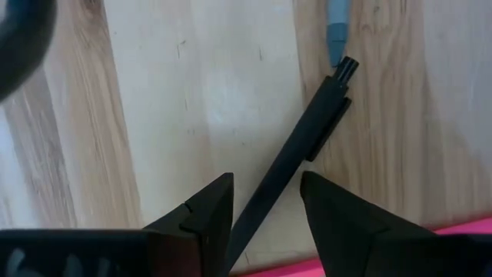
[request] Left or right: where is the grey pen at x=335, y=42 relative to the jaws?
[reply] Right
